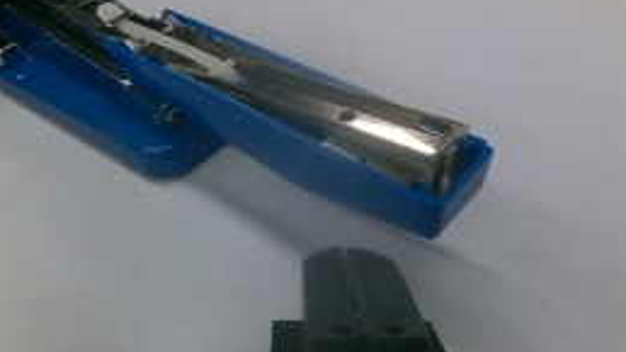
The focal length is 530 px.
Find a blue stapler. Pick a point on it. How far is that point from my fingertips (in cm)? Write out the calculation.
Where the fingertips would meet: at (339, 289), depth ≈ 11.2 cm
Blue stapler: at (156, 86), depth ≈ 15.3 cm
Forward = object depth − fingertip depth = 15.3 − 11.2 = 4.1 cm
Right of the fingertips ≈ -5.0 cm
Down from the fingertips ≈ -5.7 cm
Straight-line distance = √(forward² + right² + down²) = √(4.1² + (-5.0)² + (-5.7)²) = 8.6 cm
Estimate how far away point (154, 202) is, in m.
0.16
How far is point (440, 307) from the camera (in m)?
0.13
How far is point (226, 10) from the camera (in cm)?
22.6
